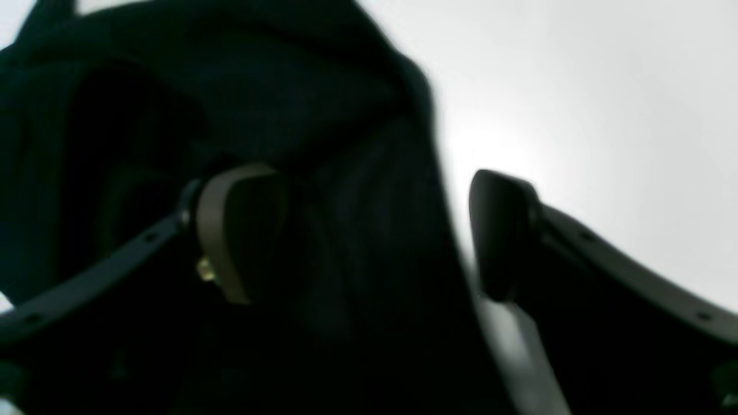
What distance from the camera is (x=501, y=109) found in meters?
0.128

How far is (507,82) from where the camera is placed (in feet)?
0.418

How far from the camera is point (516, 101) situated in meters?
0.127

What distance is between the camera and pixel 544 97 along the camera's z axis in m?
0.124

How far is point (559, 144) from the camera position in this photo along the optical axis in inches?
4.81
